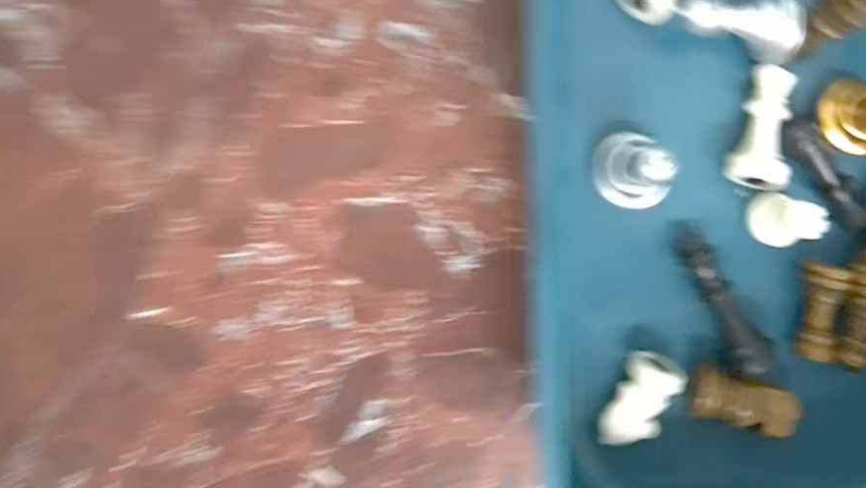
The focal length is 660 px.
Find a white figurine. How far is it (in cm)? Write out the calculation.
Location: (649, 388)
Opposite edges: (622, 444), (663, 357)
Size in pixels = √((663 − 622)² + (444 − 357)²) = 96 px
True size ≈ 3.2 cm
Distance from the camera = focal length × true size / size in pixels = 660 × 3.2 / 96 = 22.0 cm
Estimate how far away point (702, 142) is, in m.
0.240
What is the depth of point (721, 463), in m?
0.234
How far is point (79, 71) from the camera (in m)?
0.227
